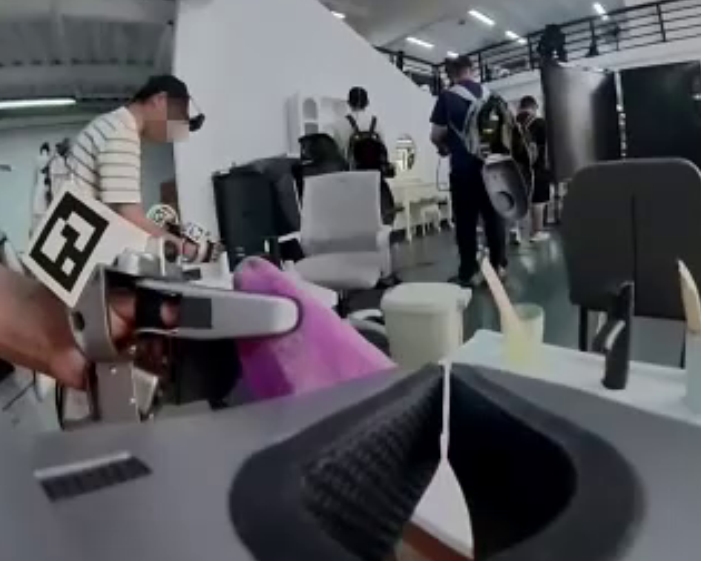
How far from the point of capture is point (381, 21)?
17.766 ft

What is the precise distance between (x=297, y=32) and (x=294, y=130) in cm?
126.2

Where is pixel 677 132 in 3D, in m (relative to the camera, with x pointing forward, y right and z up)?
(0.787, 1.215, 0.515)

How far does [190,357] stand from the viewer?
9.66 inches

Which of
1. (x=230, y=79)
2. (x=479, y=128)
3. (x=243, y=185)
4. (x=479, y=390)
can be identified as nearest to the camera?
(x=479, y=390)

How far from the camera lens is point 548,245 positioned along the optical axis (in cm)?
302.0

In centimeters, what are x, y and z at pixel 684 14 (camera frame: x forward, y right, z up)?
(227.2, 470.3, 376.1)

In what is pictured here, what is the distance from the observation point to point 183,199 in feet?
8.162

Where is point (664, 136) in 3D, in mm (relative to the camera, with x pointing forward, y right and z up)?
(831, 1180, 508)

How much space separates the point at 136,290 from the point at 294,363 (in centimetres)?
11.3

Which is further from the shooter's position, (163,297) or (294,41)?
(294,41)

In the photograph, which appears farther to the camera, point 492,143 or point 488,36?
point 488,36

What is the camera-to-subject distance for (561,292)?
6.336 ft

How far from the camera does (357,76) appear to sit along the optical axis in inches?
157.13

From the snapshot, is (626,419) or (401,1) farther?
(401,1)

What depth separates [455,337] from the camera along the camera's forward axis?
1.148m

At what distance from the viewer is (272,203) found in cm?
237.5

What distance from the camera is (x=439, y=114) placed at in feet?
6.488

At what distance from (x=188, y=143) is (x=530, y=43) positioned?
5958mm

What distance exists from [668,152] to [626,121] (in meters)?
0.218

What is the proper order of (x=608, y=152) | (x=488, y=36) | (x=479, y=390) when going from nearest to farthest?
(x=479, y=390)
(x=608, y=152)
(x=488, y=36)

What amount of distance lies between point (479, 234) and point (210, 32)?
2.717 meters

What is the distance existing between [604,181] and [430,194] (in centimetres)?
429.4
